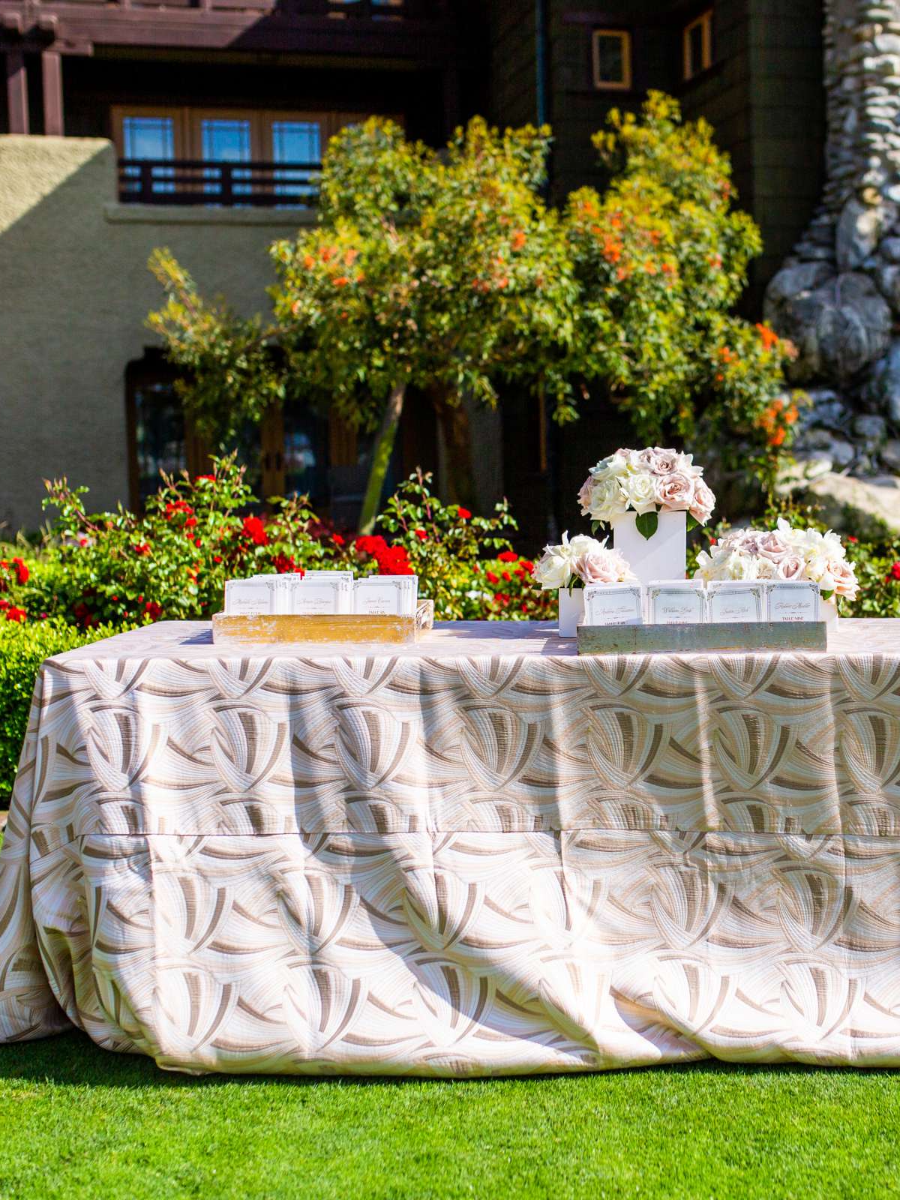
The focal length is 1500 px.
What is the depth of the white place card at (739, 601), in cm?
360.0
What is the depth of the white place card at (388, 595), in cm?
388.3
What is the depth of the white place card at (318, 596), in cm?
383.2
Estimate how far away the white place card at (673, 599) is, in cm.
360.0
